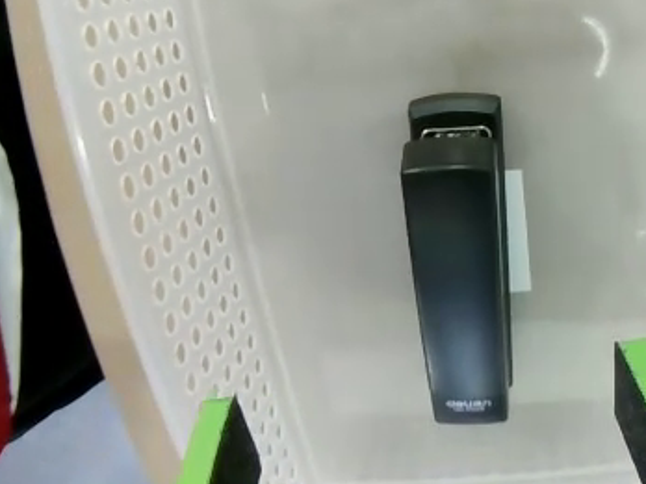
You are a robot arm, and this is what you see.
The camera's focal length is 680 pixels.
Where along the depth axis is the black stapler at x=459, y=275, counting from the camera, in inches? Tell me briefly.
The estimated depth of the black stapler at x=459, y=275 from the camera is 8.1 in.

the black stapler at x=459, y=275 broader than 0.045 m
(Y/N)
N

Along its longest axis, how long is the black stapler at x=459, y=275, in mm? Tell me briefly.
From one end to the other, the black stapler at x=459, y=275 is roughly 118 mm.

